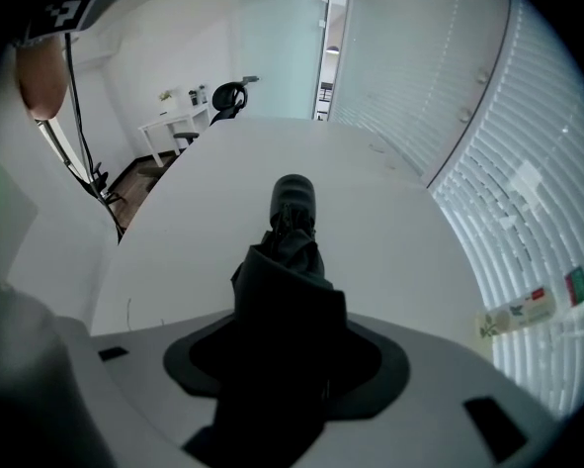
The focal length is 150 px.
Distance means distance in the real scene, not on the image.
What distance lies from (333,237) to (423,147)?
431 millimetres

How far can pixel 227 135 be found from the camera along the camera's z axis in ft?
1.142

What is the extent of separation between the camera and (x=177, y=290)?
0.452ft

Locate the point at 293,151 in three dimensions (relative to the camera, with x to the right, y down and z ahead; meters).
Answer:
(0.004, -0.179, 0.303)

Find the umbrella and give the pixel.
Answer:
[293,248]

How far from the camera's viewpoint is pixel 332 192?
0.237 meters

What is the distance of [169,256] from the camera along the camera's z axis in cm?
15.8

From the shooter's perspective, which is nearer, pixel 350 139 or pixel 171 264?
pixel 171 264

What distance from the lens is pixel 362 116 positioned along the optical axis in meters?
0.622

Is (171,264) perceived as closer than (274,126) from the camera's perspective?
Yes

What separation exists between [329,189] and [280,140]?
0.655 feet

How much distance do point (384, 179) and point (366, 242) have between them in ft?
0.610

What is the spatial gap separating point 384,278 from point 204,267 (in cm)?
21.5

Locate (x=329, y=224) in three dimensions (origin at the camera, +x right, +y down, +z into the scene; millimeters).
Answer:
(51, -14, 200)

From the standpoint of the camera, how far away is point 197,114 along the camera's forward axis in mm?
967

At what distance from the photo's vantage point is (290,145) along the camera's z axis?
320mm

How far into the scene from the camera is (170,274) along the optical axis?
146mm

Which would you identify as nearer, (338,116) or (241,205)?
(241,205)
